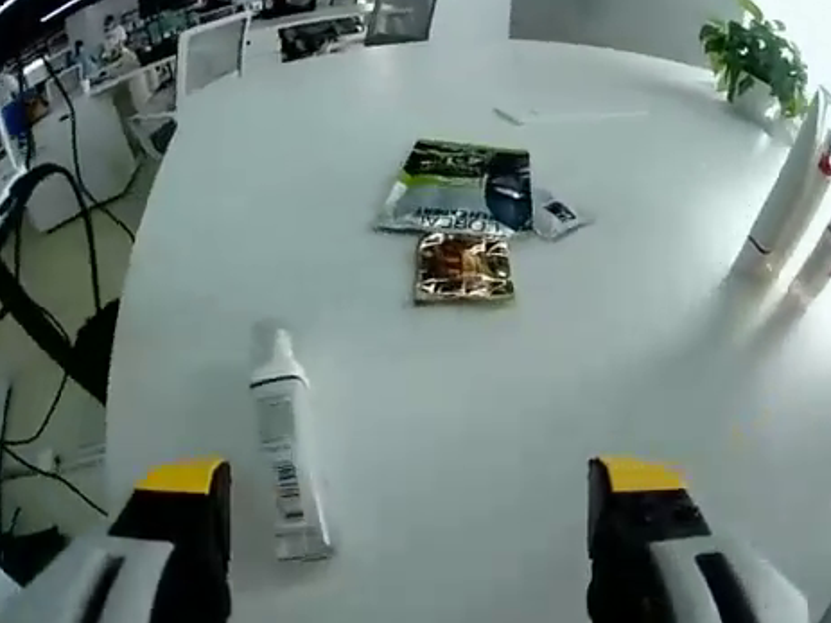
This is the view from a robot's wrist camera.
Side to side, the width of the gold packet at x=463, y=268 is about 6.4cm.
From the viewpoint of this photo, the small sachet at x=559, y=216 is 28.3cm away.
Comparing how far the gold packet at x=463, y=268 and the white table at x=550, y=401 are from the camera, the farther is the gold packet.
